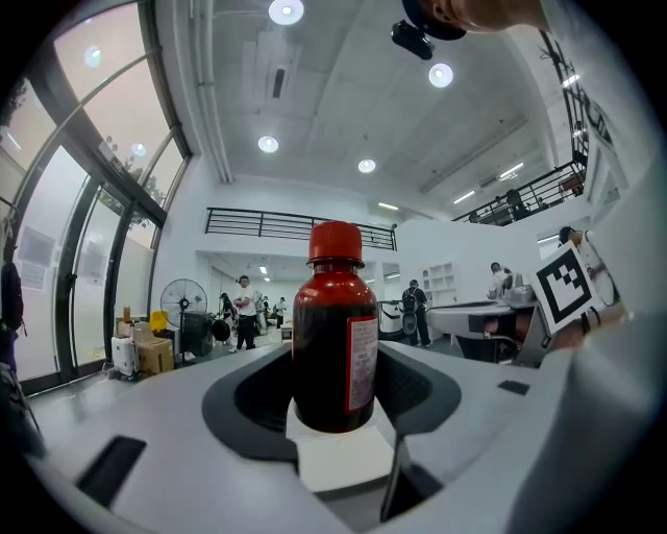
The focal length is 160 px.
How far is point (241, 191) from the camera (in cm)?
412.8
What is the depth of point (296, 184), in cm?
477.8
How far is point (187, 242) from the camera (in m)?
2.82
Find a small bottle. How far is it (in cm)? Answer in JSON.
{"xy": [335, 334], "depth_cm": 7.7}
